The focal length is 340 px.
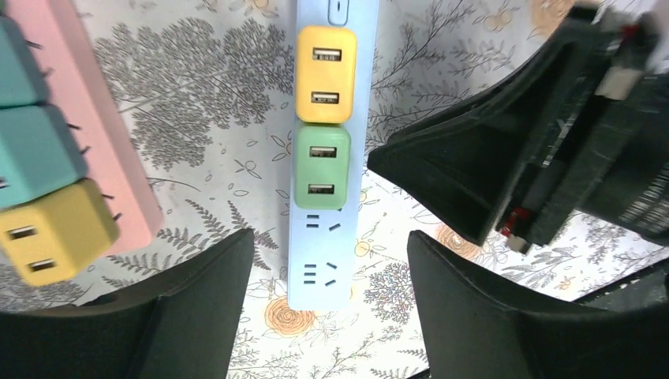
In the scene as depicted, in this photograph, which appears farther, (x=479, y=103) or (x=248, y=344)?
(x=248, y=344)

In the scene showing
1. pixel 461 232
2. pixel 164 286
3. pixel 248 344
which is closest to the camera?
pixel 164 286

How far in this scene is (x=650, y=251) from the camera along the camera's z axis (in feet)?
0.940

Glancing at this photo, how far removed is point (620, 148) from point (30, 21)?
0.864 feet

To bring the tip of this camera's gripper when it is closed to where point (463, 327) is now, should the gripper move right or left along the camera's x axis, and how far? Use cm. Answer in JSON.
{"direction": "right", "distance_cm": 3.5}

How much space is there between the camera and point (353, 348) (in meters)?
0.287

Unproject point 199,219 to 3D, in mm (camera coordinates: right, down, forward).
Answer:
(-96, 18, 237)

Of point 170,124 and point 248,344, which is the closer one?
point 170,124

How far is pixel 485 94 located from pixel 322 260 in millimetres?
139

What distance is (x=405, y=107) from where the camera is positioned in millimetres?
227

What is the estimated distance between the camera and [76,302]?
249 millimetres

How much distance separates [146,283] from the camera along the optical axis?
8.8cm

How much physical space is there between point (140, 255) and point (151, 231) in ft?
0.144

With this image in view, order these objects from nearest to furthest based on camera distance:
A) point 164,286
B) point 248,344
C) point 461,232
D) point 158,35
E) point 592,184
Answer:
point 164,286 < point 592,184 < point 461,232 < point 158,35 < point 248,344

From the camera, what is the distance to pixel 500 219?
6.31 inches

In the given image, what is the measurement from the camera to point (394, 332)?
0.286m

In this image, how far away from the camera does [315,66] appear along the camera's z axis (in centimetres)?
14.5

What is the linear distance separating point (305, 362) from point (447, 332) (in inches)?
8.72

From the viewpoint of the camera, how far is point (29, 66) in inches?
6.54

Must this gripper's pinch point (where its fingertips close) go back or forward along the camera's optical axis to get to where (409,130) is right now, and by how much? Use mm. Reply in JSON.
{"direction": "forward", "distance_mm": 56}

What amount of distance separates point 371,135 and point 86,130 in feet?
0.551

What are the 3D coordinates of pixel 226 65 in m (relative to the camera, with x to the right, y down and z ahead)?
(-0.068, -0.078, 0.208)

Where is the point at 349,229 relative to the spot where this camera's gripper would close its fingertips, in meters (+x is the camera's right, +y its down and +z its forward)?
(0.011, 0.005, 0.072)

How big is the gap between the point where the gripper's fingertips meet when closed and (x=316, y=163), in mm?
34

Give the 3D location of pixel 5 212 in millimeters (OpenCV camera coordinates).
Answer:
(-150, 9, 152)

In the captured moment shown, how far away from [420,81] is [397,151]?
0.068 m

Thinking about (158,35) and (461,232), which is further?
(158,35)
